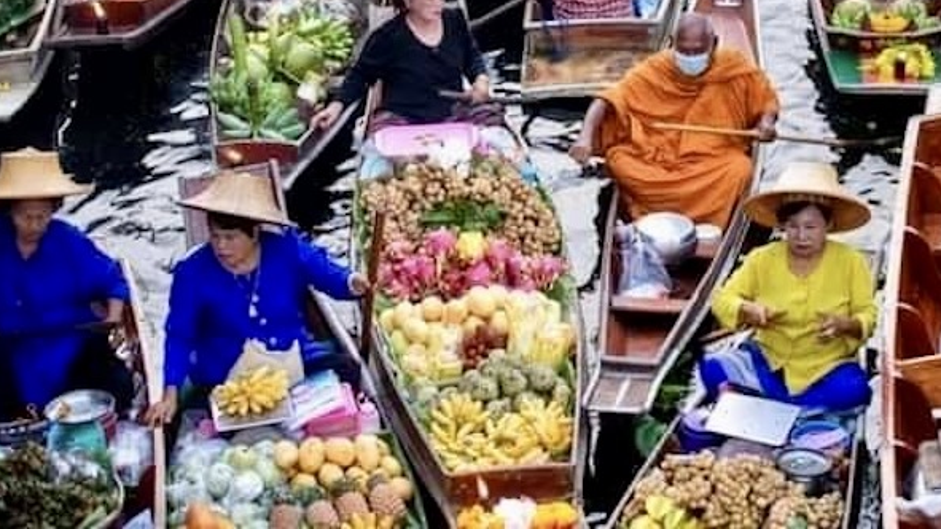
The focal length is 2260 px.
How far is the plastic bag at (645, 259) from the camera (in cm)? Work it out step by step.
Opposite edges: (633, 225), (633, 299)
Actual span ≈ 32.7 cm
Span in the image = 299 - 225 = 74 px
Distance from the camera = focal length · actual span / span in the image = 2260 · 32.7 / 74 = 998.7 cm
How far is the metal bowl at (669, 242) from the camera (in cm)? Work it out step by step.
Opposite edges: (647, 214), (685, 259)
Actual span ≈ 26.6 cm
Span in the image = √((685 - 647)² + (259 - 214)²) = 59 px
Distance from the camera = focal length · actual span / span in the image = 2260 · 26.6 / 59 = 1018.9 cm
